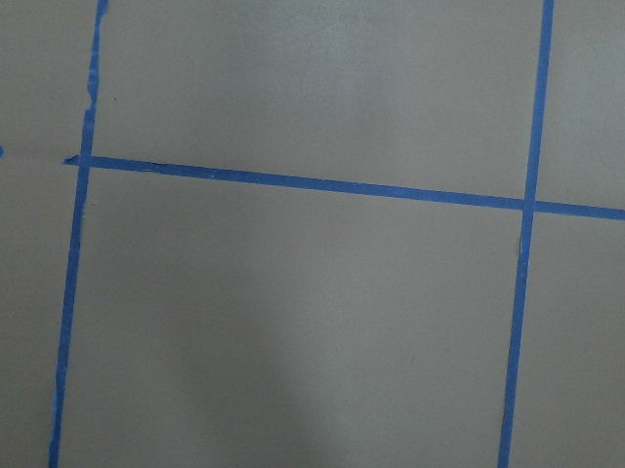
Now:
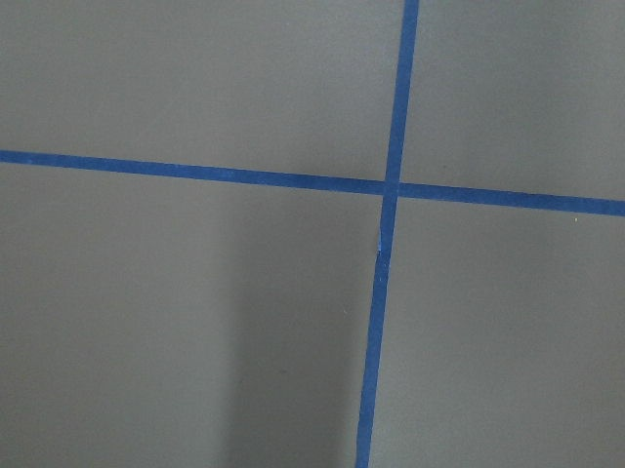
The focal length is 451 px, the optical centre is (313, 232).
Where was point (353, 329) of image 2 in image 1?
[500, 313]
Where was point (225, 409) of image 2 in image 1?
[398, 384]
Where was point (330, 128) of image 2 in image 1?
[482, 156]
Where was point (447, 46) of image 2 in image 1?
[567, 99]
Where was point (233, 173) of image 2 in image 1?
[403, 190]
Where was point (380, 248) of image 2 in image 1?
[520, 250]
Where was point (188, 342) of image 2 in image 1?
[366, 331]
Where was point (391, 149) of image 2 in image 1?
[527, 175]
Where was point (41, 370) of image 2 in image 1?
[226, 364]
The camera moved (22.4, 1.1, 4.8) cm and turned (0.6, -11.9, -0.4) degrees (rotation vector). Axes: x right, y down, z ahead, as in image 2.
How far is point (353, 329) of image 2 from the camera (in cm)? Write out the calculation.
Match in image 1: (500, 313)
Lens distortion: small
Without the rotation = (500, 313) rotated by (-0.6, 11.9, 0.4) degrees = (622, 330)
Disparity in x = 622 - 353 = 269 px
Pixels from centre = 622 - 313 = 309 px
Depth = (focal length * move right - pixels from centre * move ahead) / disparity = (451 * 22.4 - 309 * 4.8) / 269 = (10102.4 - 1483.2) / 269 = 8619.2 / 269 = 32.0 cm
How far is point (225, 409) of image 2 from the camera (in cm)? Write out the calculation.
Match in image 1: (398, 384)
Lens distortion: small
Without the rotation = (398, 384) rotated by (-0.6, 11.9, 0.4) degrees = (500, 400)
Disparity in x = 500 - 225 = 275 px
Pixels from centre = 500 - 313 = 187 px
Depth = (focal length * move right - pixels from centre * move ahead) / disparity = (451 * 22.4 - 187 * 4.8) / 275 = (10102.4 - 897.6) / 275 = 9204.8 / 275 = 33.5 cm
